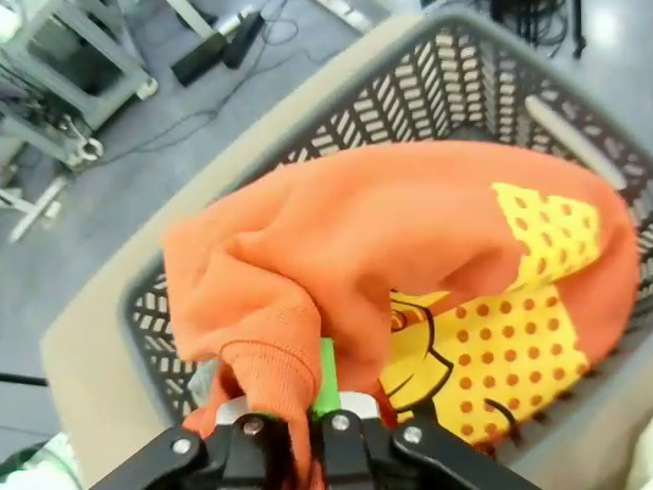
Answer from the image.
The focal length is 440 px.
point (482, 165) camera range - 17.3 centimetres
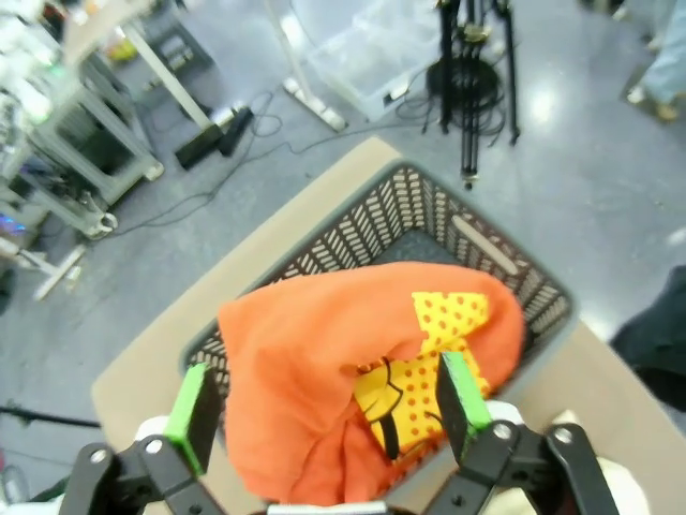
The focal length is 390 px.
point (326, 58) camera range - 179.2 centimetres
